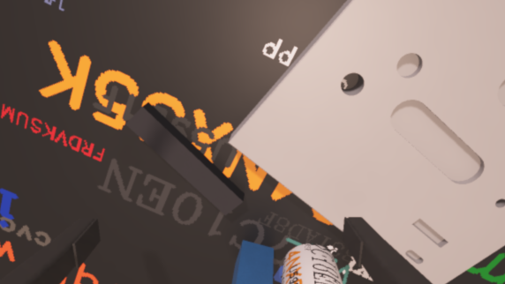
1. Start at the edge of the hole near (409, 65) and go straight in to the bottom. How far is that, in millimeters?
4
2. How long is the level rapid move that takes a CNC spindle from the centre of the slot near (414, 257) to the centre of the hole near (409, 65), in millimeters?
97
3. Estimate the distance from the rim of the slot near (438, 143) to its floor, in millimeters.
3
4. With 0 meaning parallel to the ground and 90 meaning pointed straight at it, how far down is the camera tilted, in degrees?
68
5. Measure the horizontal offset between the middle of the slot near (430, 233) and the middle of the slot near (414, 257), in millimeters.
16
